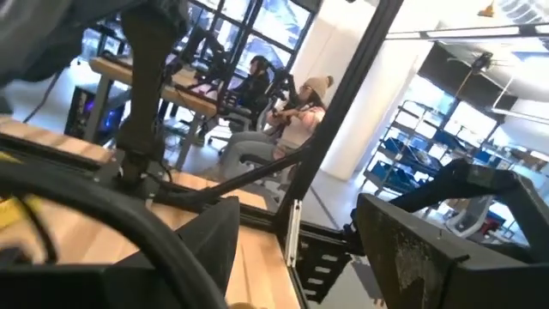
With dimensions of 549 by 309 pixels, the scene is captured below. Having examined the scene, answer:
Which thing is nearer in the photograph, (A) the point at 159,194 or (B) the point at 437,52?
(A) the point at 159,194

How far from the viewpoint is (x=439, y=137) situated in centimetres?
442.8

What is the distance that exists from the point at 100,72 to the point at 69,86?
8.301 feet

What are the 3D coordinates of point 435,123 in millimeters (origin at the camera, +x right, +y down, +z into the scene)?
(2571, -548, 4461)

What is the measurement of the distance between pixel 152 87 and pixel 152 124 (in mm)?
85

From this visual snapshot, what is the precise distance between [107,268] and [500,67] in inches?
212.18

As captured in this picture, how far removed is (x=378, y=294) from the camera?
2.221 meters

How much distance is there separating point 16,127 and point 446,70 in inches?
203.15

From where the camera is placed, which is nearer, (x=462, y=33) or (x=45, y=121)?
(x=45, y=121)

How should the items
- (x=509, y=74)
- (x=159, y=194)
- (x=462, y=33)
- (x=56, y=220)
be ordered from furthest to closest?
(x=509, y=74) → (x=462, y=33) → (x=159, y=194) → (x=56, y=220)

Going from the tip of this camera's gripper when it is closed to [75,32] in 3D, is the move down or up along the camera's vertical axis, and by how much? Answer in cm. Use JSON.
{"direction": "up", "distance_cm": 10.6}

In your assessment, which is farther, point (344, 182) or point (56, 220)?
point (344, 182)

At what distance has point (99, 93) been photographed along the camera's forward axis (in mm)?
1765

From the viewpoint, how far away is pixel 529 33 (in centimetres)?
266.8

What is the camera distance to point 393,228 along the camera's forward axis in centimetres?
8.0

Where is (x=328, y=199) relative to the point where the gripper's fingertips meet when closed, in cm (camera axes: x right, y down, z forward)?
(66.2, 53.3, 350.2)

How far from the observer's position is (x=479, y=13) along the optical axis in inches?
124.14

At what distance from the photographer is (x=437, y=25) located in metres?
3.635

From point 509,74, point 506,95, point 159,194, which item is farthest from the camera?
point 506,95

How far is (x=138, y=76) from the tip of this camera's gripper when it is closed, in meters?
0.424

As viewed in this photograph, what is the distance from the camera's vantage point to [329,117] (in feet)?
2.031

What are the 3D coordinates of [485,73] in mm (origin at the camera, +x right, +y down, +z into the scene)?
(3229, -1293, 4245)

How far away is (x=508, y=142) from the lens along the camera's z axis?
4.415m

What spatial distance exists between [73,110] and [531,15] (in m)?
4.075

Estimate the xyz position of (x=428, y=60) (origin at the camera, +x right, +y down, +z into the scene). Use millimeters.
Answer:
(2395, -1519, 4335)

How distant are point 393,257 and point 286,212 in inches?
24.04

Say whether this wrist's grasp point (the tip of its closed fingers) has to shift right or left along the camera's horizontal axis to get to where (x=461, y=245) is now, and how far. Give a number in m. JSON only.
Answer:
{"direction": "right", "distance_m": 0.034}
